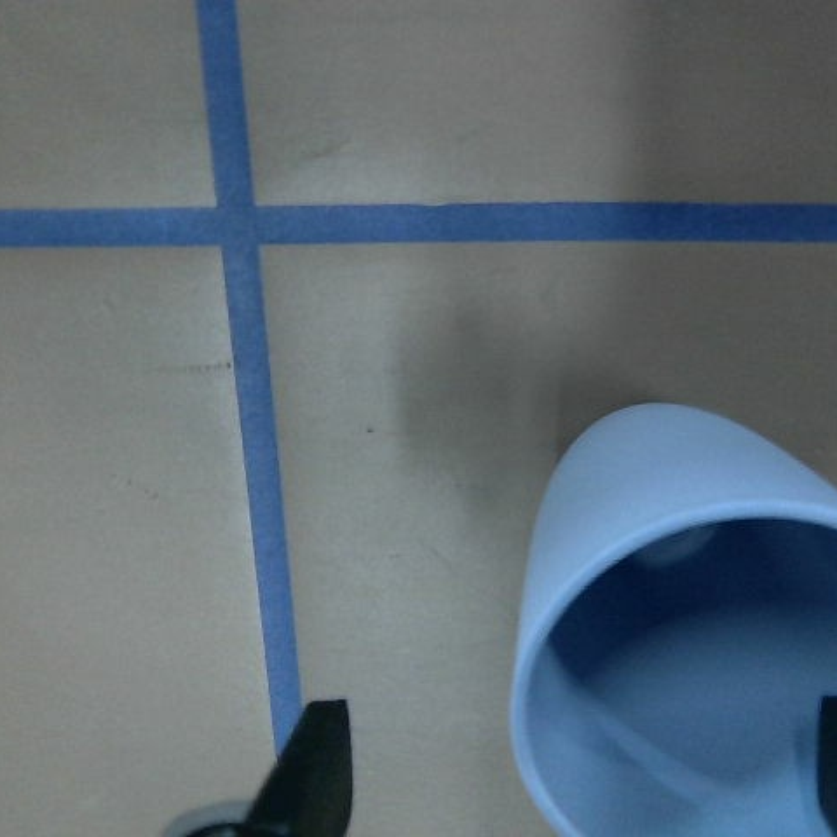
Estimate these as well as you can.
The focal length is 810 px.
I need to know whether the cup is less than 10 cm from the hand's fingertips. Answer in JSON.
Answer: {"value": true}
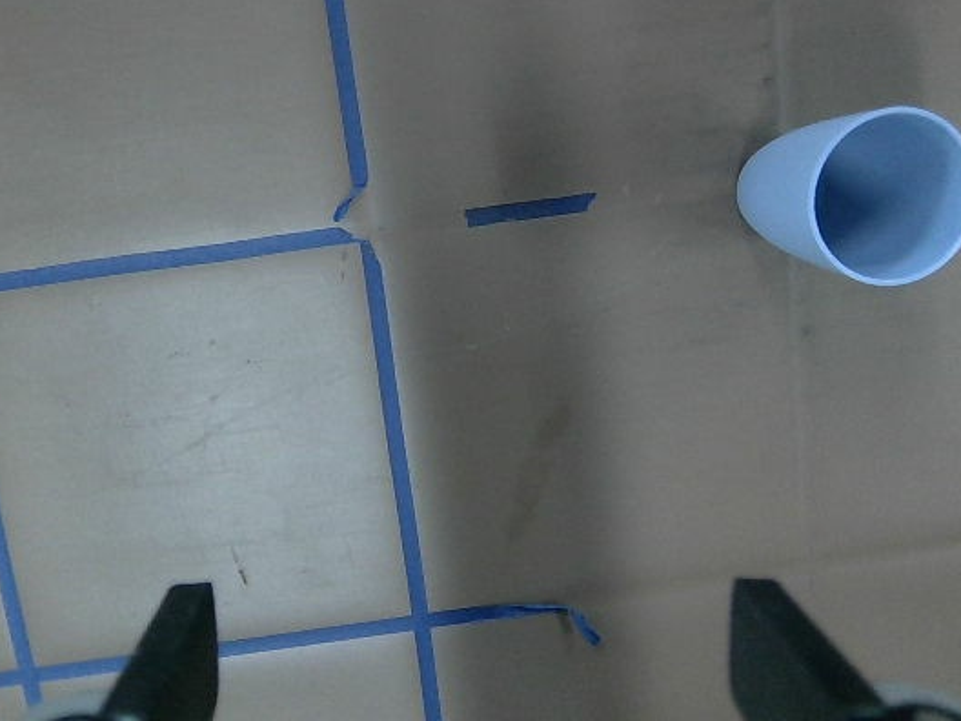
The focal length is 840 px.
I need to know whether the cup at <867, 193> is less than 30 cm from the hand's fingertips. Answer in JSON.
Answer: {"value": false}
